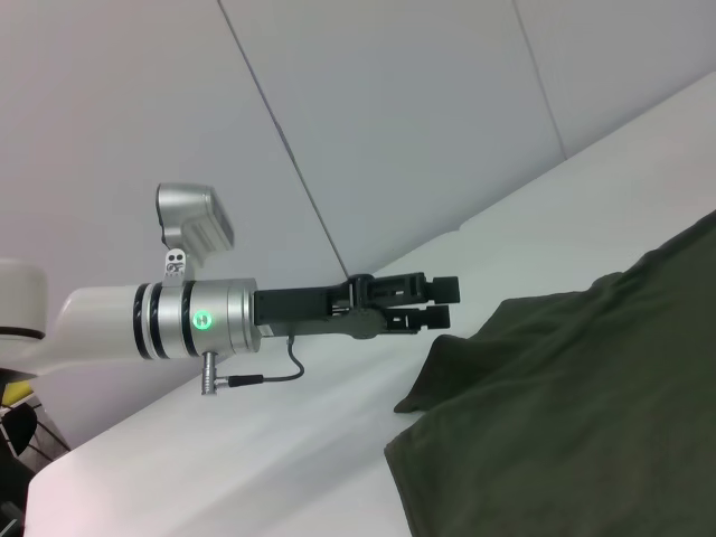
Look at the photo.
Let me know the depth of the surface at (102, 163). Answer in inches.
About 29.9 inches.
Say the depth of the surface at (322, 126). Answer in inches.
About 33.8 inches.
distance from camera to the surface at (395, 102) in inches?
About 35.3 inches.
At what distance from the camera does the surface at (472, 130) appear in inches?
About 37.5 inches.
What's the depth of the surface at (587, 62) in this frame in inches?
About 39.9 inches.
I want to know how far the surface at (235, 142) is from the camera. Answer in inches.
About 32.1 inches.
